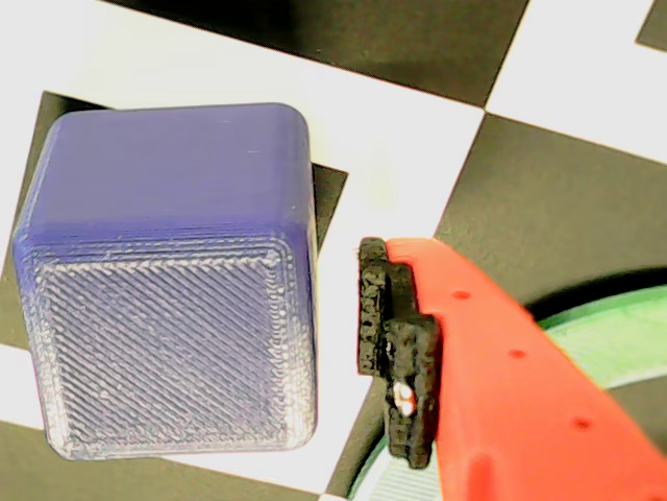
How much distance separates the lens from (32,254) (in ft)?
0.207

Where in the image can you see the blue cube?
(168, 283)
